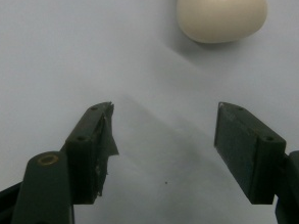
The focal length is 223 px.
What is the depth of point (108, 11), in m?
0.142
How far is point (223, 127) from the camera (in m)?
0.092
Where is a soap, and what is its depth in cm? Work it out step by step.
Position in the image: (220, 7)
Opposite edges: (176, 12), (267, 12)
Size in the image = 267 - 176 = 91 px
Actual size ~ 4.8 cm
Depth = focal length * actual size / size in the image = 223 * 4.8 / 91 = 11.8 cm
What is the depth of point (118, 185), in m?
0.120
